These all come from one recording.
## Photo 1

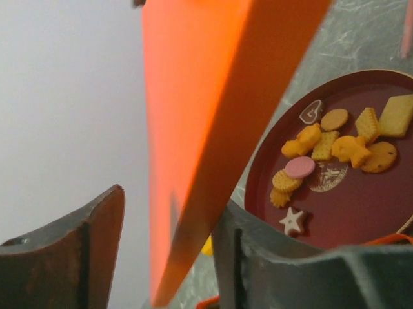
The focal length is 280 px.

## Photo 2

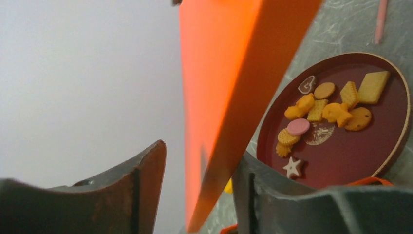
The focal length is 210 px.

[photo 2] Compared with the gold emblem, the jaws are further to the left in the image.
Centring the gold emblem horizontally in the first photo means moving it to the left.
